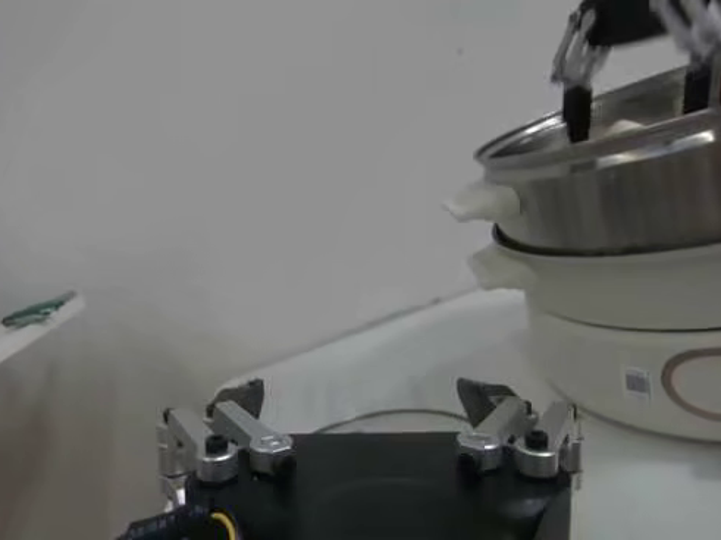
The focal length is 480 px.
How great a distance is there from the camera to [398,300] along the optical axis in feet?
2.398

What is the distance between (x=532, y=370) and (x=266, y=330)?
40.1 cm

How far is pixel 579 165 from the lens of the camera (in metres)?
0.296

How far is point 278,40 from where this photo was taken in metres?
0.627

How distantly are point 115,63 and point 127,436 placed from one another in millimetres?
566

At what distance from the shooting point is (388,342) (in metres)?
0.655

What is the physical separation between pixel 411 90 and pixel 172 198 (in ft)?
1.195

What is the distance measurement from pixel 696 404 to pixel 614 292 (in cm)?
8.5

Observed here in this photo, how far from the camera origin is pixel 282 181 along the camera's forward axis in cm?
67.5

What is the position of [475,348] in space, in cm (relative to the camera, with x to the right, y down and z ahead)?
(13.0, 9.0, 56.0)

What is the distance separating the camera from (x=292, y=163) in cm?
67.0

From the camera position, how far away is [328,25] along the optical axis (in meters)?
0.626

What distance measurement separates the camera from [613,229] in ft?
0.983

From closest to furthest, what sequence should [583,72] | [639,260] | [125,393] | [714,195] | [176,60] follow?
[714,195]
[639,260]
[583,72]
[176,60]
[125,393]

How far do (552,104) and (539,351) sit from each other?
396 millimetres

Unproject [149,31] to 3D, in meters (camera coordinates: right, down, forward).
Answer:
(-0.276, -0.311, 0.614)

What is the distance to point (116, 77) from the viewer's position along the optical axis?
62.6 centimetres

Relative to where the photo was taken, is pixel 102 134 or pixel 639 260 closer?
pixel 639 260

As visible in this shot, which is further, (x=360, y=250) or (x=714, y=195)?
(x=360, y=250)

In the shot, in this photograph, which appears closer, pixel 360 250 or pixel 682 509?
pixel 682 509

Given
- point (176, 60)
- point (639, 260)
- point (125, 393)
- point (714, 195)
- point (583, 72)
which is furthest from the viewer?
point (125, 393)

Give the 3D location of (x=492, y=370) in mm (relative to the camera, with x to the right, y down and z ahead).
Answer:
(136, 104, 504)

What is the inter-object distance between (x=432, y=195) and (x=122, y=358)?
532 mm
